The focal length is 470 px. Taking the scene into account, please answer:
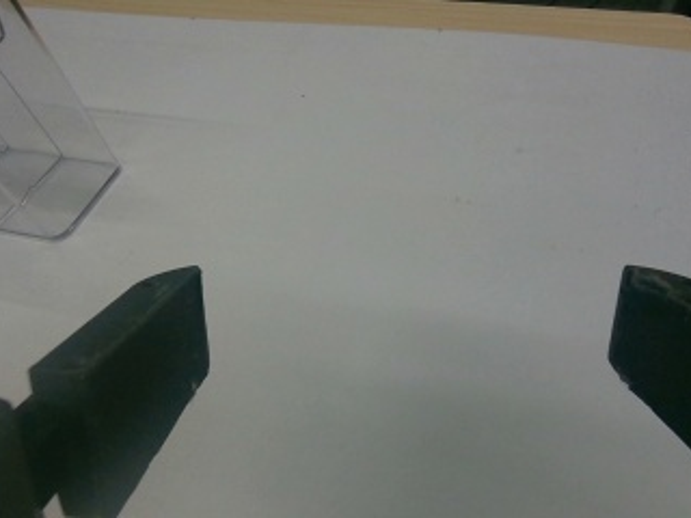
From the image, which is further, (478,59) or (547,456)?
(478,59)

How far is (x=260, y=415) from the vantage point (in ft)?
0.592

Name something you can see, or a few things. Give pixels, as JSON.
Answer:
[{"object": "clear box", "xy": [1, 130]}]

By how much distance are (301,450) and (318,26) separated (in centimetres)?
30.4

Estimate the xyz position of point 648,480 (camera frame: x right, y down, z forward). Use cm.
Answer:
(10.3, 7.5, 15.4)

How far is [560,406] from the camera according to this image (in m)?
0.171

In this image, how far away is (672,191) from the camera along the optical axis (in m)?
0.227

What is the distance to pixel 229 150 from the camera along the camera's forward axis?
0.907ft

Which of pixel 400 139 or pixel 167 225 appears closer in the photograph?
pixel 167 225

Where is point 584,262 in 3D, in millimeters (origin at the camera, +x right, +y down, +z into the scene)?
(108, 1, 208)

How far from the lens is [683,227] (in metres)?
0.214

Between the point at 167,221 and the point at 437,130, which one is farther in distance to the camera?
the point at 437,130

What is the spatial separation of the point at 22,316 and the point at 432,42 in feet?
0.965

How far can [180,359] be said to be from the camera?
85 millimetres

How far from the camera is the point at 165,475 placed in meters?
0.170

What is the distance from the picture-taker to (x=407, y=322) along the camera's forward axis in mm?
198

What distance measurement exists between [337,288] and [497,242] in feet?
0.256

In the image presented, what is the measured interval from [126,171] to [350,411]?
0.193 metres
